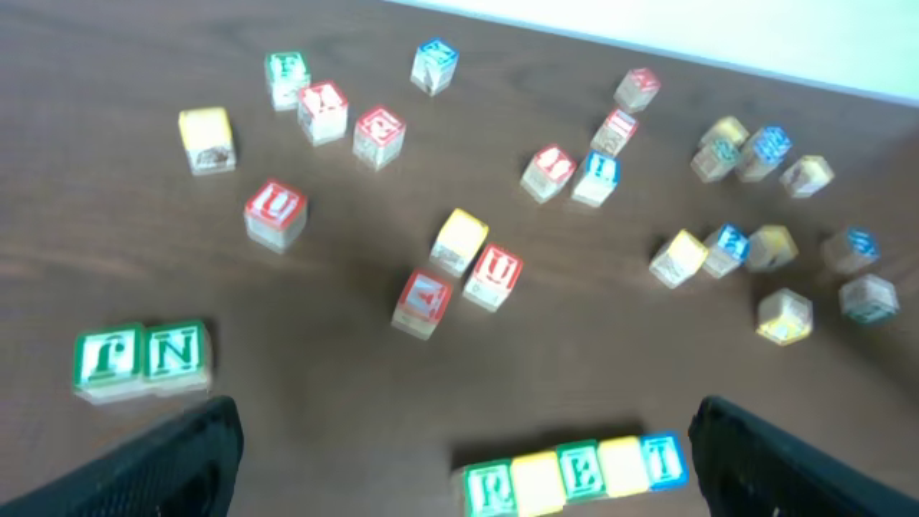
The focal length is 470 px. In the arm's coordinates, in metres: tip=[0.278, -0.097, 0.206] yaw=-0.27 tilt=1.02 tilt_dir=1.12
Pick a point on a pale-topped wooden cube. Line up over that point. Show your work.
Pale-topped wooden cube: at (323, 101)
Going straight down, the gripper lands at: (354, 497)
Error right in the picture ≈ -0.062 m
Error up in the picture ≈ 0.281 m
Picture right, in the arm's axes = (cos(yaw), sin(yaw)) = (cos(-0.27), sin(-0.27)) = (0.964, -0.267)
Picture up, in the arm's axes = (-sin(yaw), cos(yaw)) = (0.267, 0.964)
Move = error right × picture right + error up × picture up = -0.062 × (0.964, -0.267) + 0.281 × (0.267, 0.964) = (0.015, 0.287) m
New position = tip + move = (0.278, -0.097) + (0.015, 0.287) = (0.293, 0.190) m
Distance to move = √(0.015² + 0.287²) = 0.287 m
Lined up to begin with (within 0.02 m)? 0.287 ≥ 0.02, so no
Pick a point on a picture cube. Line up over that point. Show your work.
Picture cube: at (435, 56)
Going straight down, the gripper lands at: (354, 497)
Error right in the picture ≈ 0.027 m
Error up in the picture ≈ 0.367 m
Picture right, in the arm's axes = (cos(yaw), sin(yaw)) = (cos(-0.27), sin(-0.27)) = (0.964, -0.267)
Picture up, in the arm's axes = (-sin(yaw), cos(yaw)) = (0.267, 0.964)
Move = error right × picture right + error up × picture up = 0.027 × (0.964, -0.267) + 0.367 × (0.267, 0.964) = (0.124, 0.347) m
New position = tip + move = (0.278, -0.097) + (0.124, 0.347) = (0.402, 0.250) m
Distance to move = √(0.124² + 0.347²) = 0.368 m
Lined up to begin with (within 0.02 m)? 0.368 ≥ 0.02, so no
